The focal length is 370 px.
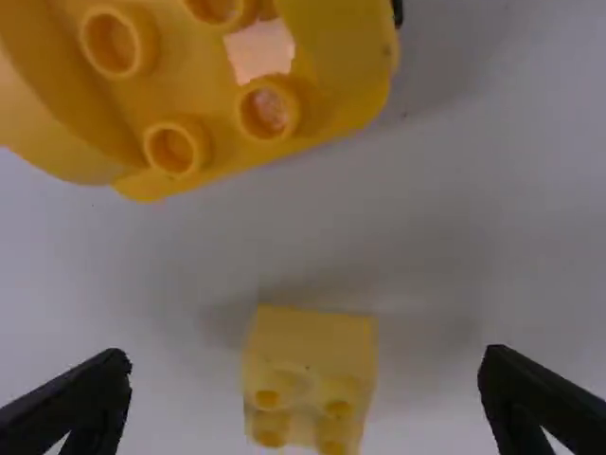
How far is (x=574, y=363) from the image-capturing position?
0.100 metres

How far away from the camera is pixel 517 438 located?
80 millimetres

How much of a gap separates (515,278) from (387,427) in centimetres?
7.0

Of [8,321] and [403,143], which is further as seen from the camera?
[8,321]

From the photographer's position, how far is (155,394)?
0.431 feet

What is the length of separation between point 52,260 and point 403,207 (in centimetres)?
9.6

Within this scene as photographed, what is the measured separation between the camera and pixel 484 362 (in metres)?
0.094

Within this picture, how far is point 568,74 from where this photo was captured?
6.5 cm

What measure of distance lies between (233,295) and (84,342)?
0.194ft

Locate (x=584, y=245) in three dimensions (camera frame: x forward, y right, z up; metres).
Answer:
(0.082, 0.062, -0.003)

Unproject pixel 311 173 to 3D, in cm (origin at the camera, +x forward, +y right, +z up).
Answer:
(8.1, 0.2, 1.3)

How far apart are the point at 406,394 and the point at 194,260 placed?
0.251ft

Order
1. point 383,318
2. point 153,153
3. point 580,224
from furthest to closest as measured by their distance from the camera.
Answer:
point 383,318 > point 580,224 > point 153,153

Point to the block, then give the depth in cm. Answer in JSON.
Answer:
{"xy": [311, 373], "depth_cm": 8.4}

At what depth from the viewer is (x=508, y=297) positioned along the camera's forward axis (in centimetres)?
9.1

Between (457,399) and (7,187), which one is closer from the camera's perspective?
(7,187)

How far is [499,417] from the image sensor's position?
0.086 meters

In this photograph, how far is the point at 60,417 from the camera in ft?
0.228
